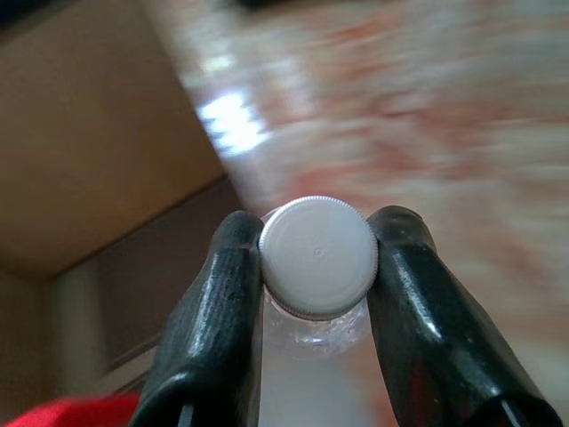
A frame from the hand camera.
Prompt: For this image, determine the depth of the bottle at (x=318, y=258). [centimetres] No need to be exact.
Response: 8 centimetres, roughly.

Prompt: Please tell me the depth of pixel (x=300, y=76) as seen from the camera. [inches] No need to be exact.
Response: 16 inches or so.

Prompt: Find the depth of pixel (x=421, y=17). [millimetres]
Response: The camera is 391 millimetres from pixel (x=421, y=17).

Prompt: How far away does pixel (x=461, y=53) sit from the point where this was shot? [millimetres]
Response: It's 346 millimetres away.

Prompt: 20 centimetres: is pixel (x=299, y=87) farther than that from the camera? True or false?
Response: true

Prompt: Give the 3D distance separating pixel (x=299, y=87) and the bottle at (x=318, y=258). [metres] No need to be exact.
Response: Somewhere around 0.34 metres.

